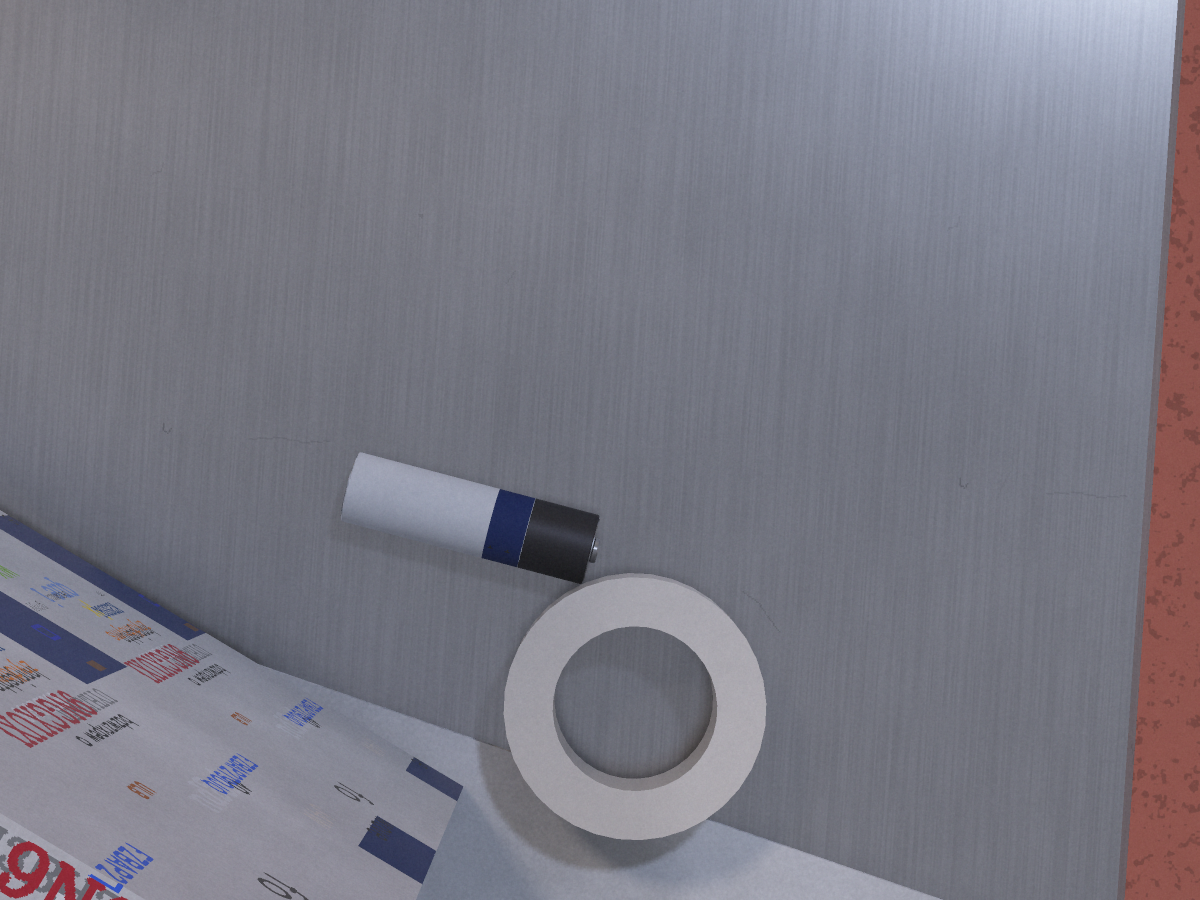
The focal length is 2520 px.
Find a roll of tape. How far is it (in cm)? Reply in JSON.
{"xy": [668, 790], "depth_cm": 48.9}
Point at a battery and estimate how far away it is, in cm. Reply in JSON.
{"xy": [470, 518], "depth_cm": 49.6}
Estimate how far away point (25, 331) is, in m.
0.511
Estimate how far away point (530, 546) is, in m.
0.497
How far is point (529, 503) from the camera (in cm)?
49.9
